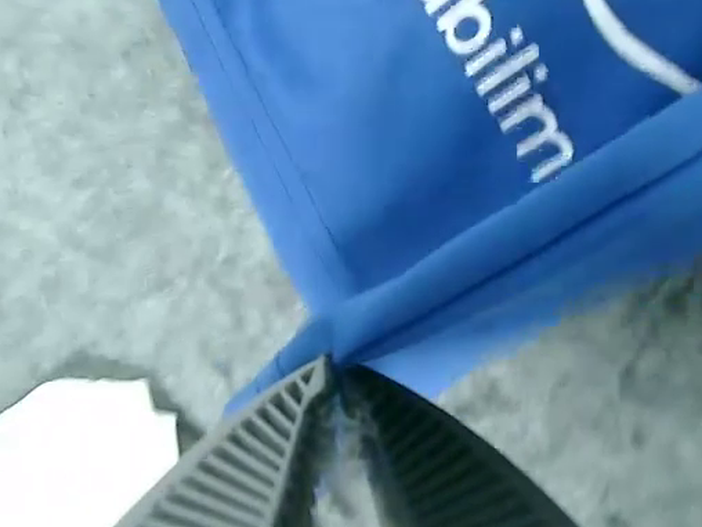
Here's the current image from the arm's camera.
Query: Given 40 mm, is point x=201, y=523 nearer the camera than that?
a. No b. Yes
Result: a.
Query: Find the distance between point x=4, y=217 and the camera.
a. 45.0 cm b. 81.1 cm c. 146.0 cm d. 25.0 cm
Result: d.
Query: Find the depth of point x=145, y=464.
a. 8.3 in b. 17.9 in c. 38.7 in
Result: a.
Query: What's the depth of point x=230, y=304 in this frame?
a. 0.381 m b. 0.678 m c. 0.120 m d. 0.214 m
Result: d.
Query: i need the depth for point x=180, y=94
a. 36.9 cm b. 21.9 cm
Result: b.
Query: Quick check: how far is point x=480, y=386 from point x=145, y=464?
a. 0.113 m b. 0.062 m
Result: a.
